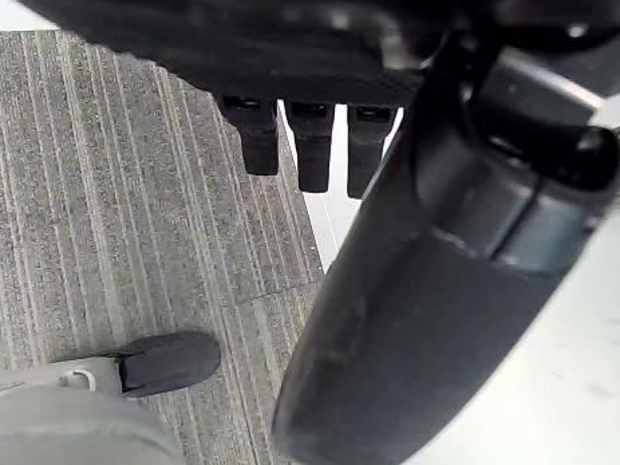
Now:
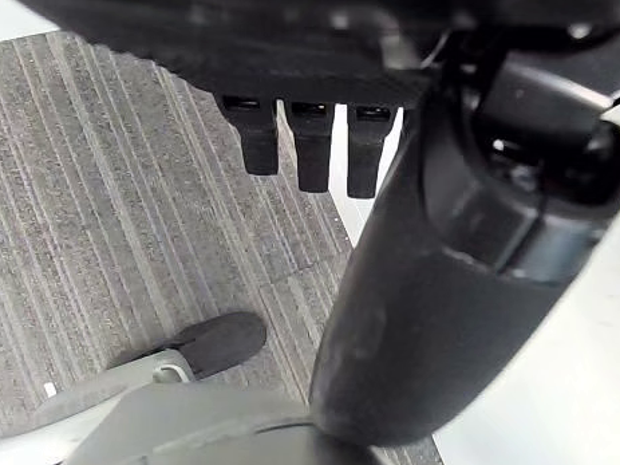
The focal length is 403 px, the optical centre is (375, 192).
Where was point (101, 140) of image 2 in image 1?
[88, 138]
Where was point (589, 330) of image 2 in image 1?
[536, 378]
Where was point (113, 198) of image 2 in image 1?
[88, 197]
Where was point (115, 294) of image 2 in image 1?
[70, 294]
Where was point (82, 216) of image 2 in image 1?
[53, 210]
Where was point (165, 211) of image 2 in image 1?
[139, 216]
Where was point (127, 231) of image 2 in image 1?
[96, 231]
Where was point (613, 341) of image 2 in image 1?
[557, 391]
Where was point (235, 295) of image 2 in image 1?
[195, 312]
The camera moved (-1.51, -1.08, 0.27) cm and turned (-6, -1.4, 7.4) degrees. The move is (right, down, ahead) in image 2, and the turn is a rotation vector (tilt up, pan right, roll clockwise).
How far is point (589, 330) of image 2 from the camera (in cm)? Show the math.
In image 1: (536, 378)
Lens distortion: small
Without the rotation = (536, 378) rotated by (6, 1.4, -7.4) degrees = (560, 309)
Disparity in x = 560 - 589 = -29 px
Pixels from centre = 560 - 375 = 185 px
Depth = (focal length · move right - pixels from centre · move ahead) / disparity = (403 · (-1.51) - 185 · 0.27) / (-29) = (-608.53 - 49.95) / (-29) = -658.48 / (-29) = 22.7 cm
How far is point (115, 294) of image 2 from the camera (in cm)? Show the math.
In image 1: (70, 294)
Lens distortion: small
Without the rotation = (70, 294) rotated by (6, 1.4, -7.4) degrees = (105, 285)
Disparity in x = 105 - 115 = -10 px
Pixels from centre = 105 - 375 = -270 px
Depth = (focal length · move right - pixels from centre · move ahead) / disparity = (403 · (-1.51) - (-270) · 0.27) / (-10) = (-608.53 - (-72.9)) / (-10) = -535.63 / (-10) = 53.6 cm
